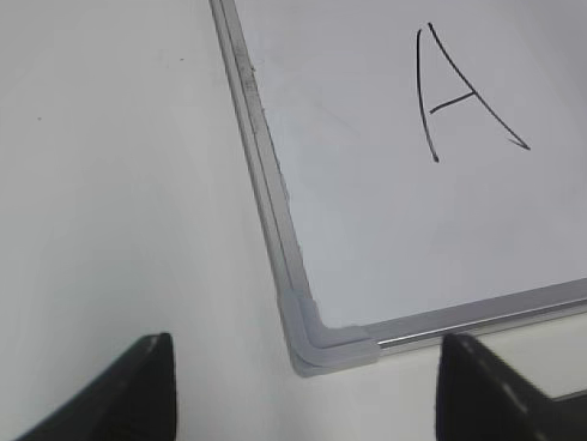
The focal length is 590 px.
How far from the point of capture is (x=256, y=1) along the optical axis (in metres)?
0.477

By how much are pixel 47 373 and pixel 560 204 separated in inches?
12.53

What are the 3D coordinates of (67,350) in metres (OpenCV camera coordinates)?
(-0.127, 0.073, 0.331)

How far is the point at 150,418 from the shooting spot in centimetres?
10.3

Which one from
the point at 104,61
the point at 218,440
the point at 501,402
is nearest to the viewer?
the point at 501,402

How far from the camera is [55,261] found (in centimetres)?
36.0

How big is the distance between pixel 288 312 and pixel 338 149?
12.3 cm

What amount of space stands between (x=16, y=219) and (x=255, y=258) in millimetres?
157

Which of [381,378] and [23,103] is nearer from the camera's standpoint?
[381,378]

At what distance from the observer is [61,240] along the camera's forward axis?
1.208 feet

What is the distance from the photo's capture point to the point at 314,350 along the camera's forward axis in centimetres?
32.2

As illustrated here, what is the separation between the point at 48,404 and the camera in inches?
12.41

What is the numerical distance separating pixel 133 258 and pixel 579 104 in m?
0.316

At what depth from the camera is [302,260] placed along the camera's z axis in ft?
1.157

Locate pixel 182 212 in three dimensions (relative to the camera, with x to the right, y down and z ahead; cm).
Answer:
(-7.1, -0.5, 37.6)

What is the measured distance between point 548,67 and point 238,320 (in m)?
0.287

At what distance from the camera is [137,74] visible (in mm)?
440

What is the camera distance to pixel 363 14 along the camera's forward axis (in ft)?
1.525

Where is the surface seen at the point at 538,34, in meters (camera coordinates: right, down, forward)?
(0.183, -0.139, 0.448)

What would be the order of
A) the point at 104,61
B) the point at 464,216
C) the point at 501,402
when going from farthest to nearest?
the point at 104,61, the point at 464,216, the point at 501,402

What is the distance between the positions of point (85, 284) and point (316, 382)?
0.149m

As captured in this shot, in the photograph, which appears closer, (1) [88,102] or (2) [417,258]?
(2) [417,258]
